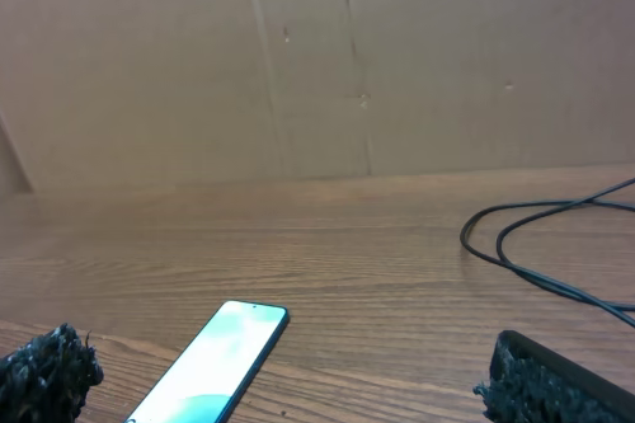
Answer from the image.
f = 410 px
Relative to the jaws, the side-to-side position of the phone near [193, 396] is 7.8 cm to the left.
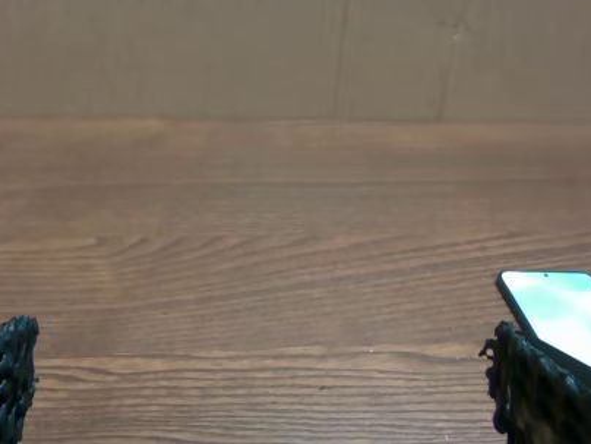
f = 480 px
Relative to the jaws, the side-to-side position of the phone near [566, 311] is 20.8 cm to the right.
